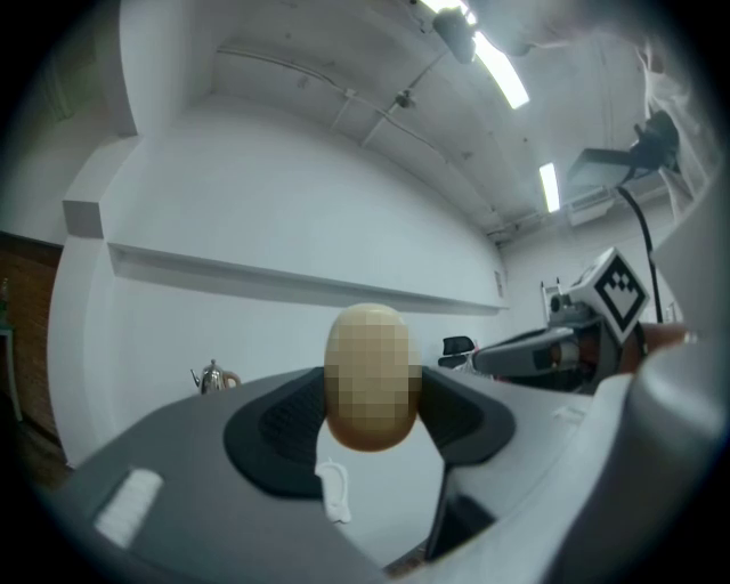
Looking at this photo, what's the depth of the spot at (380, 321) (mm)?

94 millimeters

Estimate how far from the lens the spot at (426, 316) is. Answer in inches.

67.1 inches

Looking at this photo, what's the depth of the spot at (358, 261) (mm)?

1196 millimeters

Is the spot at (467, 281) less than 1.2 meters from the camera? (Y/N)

N

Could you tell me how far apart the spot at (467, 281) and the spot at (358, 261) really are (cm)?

170.0 centimeters

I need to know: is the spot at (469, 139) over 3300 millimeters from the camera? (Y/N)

N

